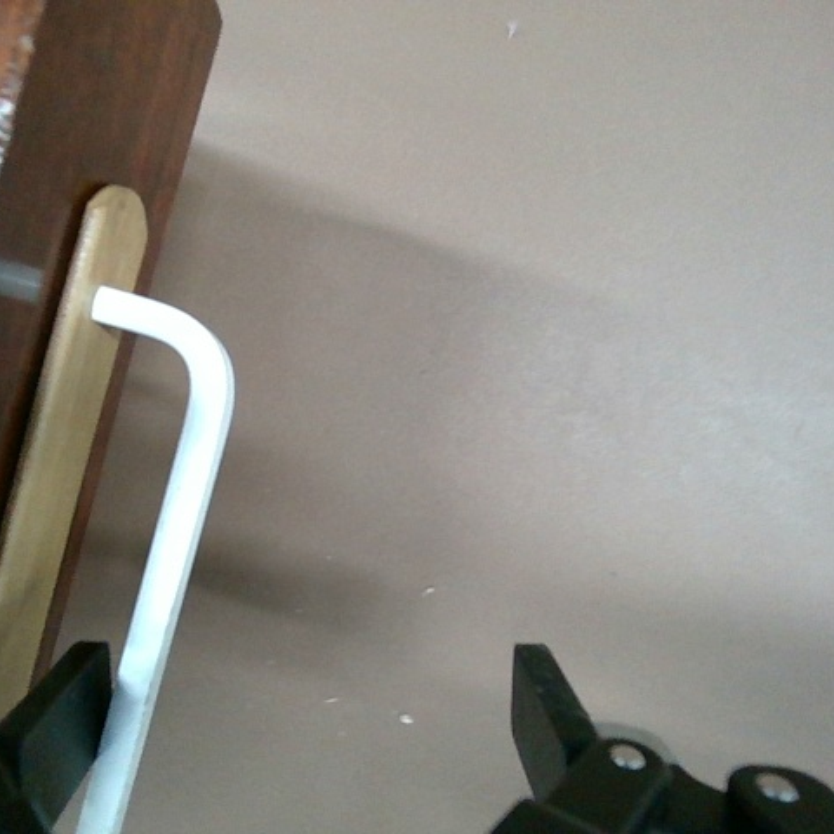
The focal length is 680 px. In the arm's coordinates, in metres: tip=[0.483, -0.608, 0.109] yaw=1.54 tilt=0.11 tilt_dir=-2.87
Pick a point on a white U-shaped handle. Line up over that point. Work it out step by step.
White U-shaped handle: at (125, 311)
Spot straight below the gripper: (342, 579)
Gap right in the image ≈ -0.035 m
Gap up in the image ≈ 0.085 m
Image right, in the arm's axes = (cos(yaw), sin(yaw)) = (cos(1.54), sin(1.54)) = (0.031, 1.000)
Image up, in the arm's axes = (-sin(yaw), cos(yaw)) = (-1.000, 0.031)
Move = gap right × image right + gap up × image up = -0.035 × (0.031, 1.000) + 0.085 × (-1.000, 0.031) = (-0.086, -0.032) m
Target = tip + move = (0.483, -0.608) + (-0.086, -0.032) = (0.397, -0.640) m
Distance to move = √((-0.086)² + (-0.032)²) = 0.092 m
Lined up before the move (within 0.02 m)? 0.092 ≥ 0.02, so no
